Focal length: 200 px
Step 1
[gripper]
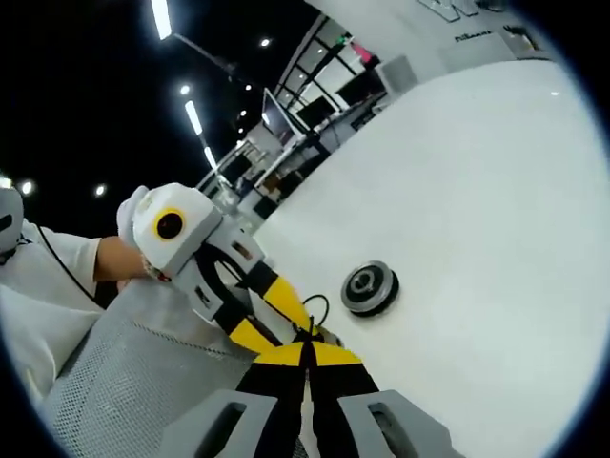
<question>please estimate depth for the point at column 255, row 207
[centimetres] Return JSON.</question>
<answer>{"result_cm": 378.6}</answer>
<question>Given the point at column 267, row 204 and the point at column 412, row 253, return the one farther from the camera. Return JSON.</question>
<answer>{"result": "point at column 267, row 204"}</answer>
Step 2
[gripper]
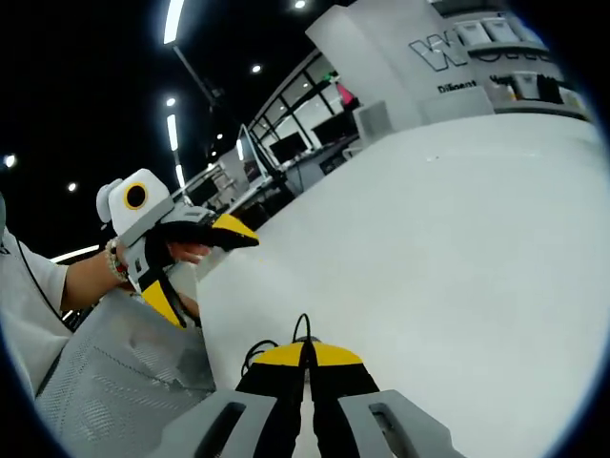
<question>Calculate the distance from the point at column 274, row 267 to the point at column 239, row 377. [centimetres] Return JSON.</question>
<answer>{"result_cm": 20.9}</answer>
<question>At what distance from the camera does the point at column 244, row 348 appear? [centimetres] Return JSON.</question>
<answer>{"result_cm": 21.7}</answer>
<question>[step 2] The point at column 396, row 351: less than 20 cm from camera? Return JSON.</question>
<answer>{"result": true}</answer>
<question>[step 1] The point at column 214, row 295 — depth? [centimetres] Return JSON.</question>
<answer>{"result_cm": 14.5}</answer>
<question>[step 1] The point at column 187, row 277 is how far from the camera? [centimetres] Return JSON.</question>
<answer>{"result_cm": 15.7}</answer>
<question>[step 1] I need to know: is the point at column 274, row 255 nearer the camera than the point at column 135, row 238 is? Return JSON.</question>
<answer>{"result": false}</answer>
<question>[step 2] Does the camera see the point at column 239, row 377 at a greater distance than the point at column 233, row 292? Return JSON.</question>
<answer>{"result": false}</answer>
